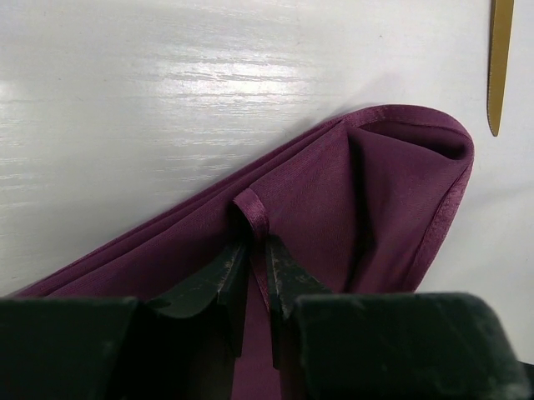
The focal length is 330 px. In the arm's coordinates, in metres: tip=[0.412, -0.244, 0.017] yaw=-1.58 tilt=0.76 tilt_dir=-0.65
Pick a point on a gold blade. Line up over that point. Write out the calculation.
Gold blade: pixel (501, 37)
Going straight down, the gripper lands at: (256, 240)
Error right in the image ≈ 0.173 m
Error up in the image ≈ 0.098 m
Image right, in the arm's axes = (cos(yaw), sin(yaw)) = (cos(-1.58), sin(-1.58)) = (-0.009, -1.000)
Image up, in the arm's axes = (-sin(yaw), cos(yaw)) = (1.000, -0.009)
Move = error right × image right + error up × image up = 0.173 × (-0.009, -1.000) + 0.098 × (1.000, -0.009) = (0.096, -0.174) m
New position = tip + move = (0.412, -0.244) + (0.096, -0.174) = (0.508, -0.418) m
Length of the move = √(0.096² + (-0.174)²) = 0.199 m
Lined up before moving (within 0.02 m)? 0.199 ≥ 0.02, so no
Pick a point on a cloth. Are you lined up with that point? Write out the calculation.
Cloth: pixel (360, 195)
Going straight down, the gripper lands at: (256, 240)
Error right in the image ≈ 0.061 m
Error up in the image ≈ 0.013 m
Image right, in the arm's axes = (cos(yaw), sin(yaw)) = (cos(-1.58), sin(-1.58)) = (-0.009, -1.000)
Image up, in the arm's axes = (-sin(yaw), cos(yaw)) = (1.000, -0.009)
Move = error right × image right + error up × image up = 0.061 × (-0.009, -1.000) + 0.013 × (1.000, -0.009) = (0.012, -0.061) m
New position = tip + move = (0.412, -0.244) + (0.012, -0.061) = (0.424, -0.305) m
Length of the move = √(0.012² + (-0.061)²) = 0.062 m
Lined up (within 0.02 m)? 0.062 ≥ 0.02, so no
